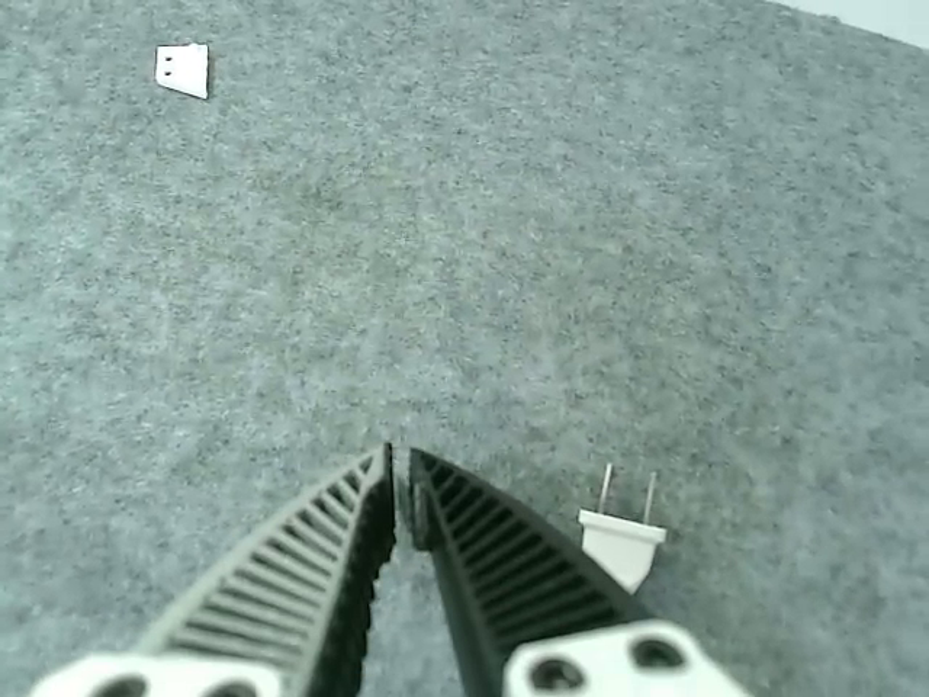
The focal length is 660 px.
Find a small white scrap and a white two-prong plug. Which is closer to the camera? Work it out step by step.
Small white scrap: at (182, 66), depth ≈ 23.7 cm
White two-prong plug: at (620, 545), depth ≈ 17.1 cm
Depths: 17.1 < 23.7
Closer to the camera: white two-prong plug
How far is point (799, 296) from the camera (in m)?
0.22
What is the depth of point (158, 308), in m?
0.20
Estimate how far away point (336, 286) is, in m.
0.21
